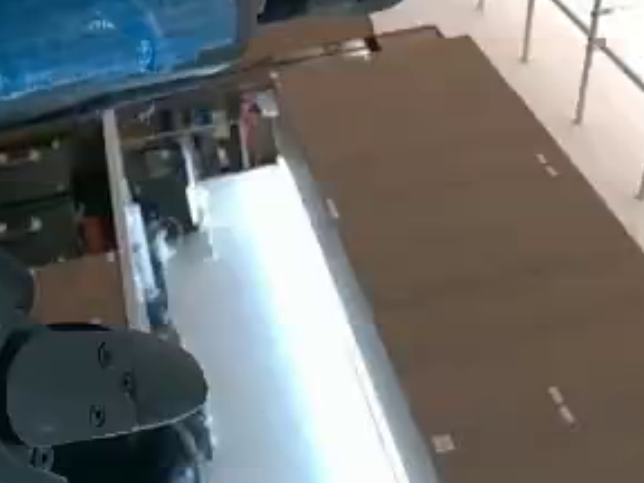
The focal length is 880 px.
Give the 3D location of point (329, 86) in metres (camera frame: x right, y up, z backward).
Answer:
(0.027, 0.642, -3.658)

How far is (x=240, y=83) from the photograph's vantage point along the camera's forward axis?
3.704m

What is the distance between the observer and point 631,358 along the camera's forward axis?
8.558 feet

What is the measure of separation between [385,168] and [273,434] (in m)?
1.094

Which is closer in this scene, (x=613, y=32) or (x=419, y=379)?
(x=419, y=379)

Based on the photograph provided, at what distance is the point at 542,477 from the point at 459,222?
1005 mm

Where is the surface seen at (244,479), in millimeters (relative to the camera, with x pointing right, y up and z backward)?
(-236, -722, -2637)

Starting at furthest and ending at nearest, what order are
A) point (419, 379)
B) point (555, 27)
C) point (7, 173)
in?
point (555, 27)
point (7, 173)
point (419, 379)

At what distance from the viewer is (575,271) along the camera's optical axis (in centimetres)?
287.7

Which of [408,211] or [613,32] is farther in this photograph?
[613,32]

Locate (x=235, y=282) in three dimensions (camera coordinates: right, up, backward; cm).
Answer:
(-31.8, -15.2, -320.0)

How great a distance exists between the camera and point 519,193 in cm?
316.0

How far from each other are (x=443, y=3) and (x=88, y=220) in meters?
2.504

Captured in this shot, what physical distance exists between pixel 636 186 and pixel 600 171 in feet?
0.560

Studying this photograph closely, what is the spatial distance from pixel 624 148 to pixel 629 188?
29.5cm

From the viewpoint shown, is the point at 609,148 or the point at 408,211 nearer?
the point at 408,211

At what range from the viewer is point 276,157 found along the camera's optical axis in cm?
364.6

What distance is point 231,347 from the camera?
9.825ft

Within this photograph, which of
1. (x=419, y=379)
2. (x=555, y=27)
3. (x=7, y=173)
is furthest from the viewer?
(x=555, y=27)

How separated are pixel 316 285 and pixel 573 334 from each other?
3.055ft

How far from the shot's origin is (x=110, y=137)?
3.367 metres

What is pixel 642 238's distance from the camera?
11.035 ft

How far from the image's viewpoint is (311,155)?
3329 millimetres
